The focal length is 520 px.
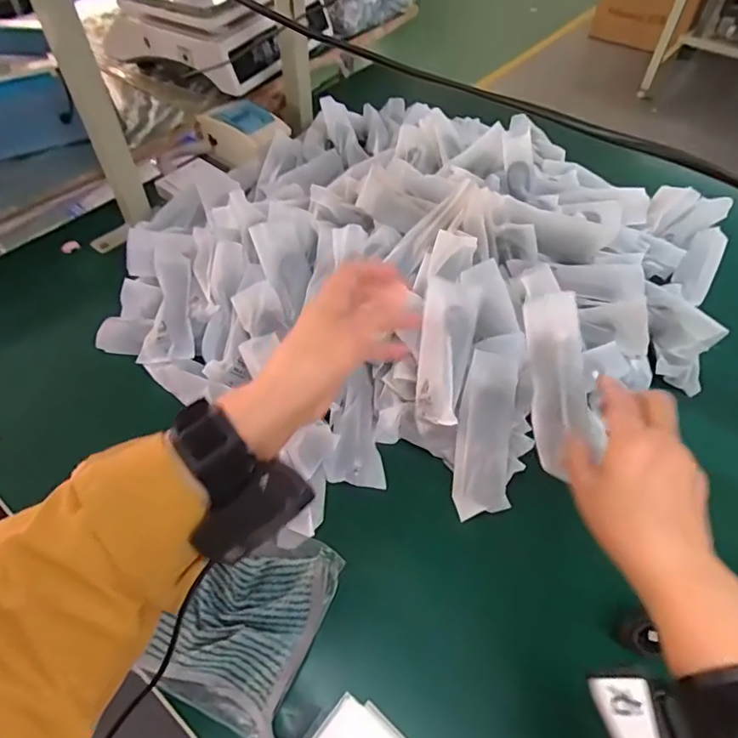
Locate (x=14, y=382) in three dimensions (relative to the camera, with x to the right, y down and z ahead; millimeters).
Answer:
(-539, 20, 783)

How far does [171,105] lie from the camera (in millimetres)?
793

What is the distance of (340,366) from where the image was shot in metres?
0.323

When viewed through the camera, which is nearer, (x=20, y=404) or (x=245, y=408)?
(x=245, y=408)

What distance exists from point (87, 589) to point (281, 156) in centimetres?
62.8

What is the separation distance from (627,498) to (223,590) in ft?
1.040

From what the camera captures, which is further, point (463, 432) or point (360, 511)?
point (360, 511)

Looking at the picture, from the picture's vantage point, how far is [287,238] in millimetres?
575

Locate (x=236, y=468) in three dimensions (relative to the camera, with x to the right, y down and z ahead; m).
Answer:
(-0.078, 0.058, 0.302)

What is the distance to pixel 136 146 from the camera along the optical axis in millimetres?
725

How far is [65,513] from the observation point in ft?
0.918

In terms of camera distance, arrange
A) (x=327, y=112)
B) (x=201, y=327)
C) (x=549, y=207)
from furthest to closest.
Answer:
(x=327, y=112) > (x=549, y=207) > (x=201, y=327)

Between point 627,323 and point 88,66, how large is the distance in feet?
2.094

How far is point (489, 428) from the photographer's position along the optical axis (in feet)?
1.570

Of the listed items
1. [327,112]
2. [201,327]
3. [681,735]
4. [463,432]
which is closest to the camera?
[681,735]

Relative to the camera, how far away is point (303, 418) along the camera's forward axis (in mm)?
329

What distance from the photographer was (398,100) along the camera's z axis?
842 millimetres

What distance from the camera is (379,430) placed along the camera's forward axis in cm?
51.3

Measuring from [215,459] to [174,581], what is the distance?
80 mm

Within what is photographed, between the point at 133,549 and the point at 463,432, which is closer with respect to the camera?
the point at 133,549

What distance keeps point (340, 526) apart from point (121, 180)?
1.720 ft

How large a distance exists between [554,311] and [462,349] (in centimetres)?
10.2

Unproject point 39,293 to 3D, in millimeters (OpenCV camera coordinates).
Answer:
(-451, -103, 705)
